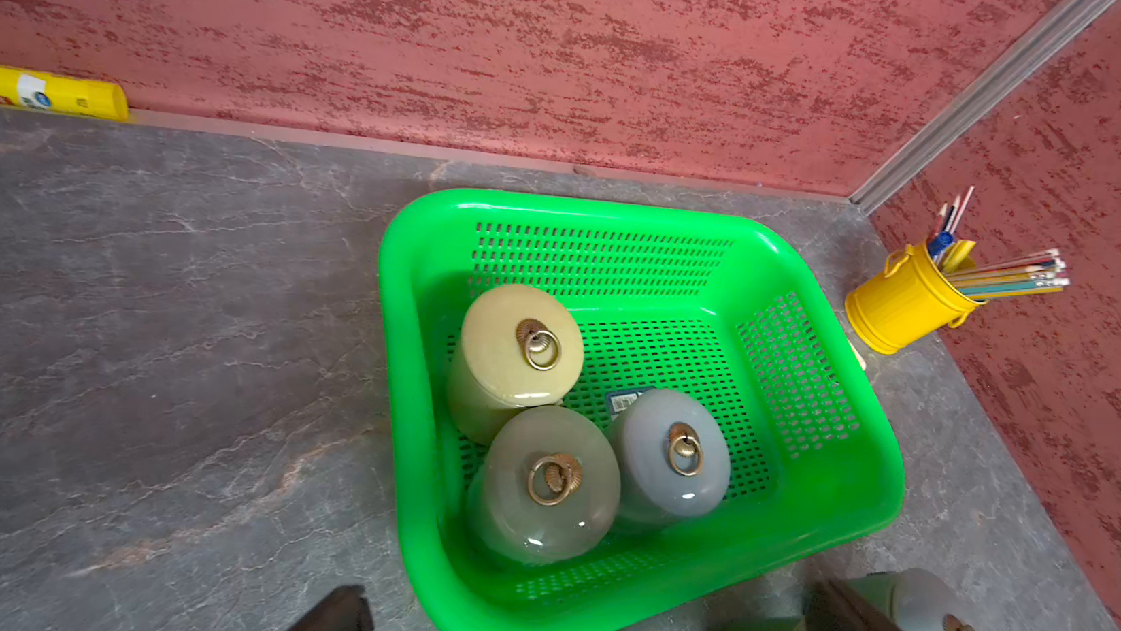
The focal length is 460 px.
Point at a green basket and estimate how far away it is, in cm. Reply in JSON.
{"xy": [696, 301], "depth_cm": 48.9}
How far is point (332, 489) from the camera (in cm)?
29.2
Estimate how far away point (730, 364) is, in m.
0.480
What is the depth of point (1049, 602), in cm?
50.2
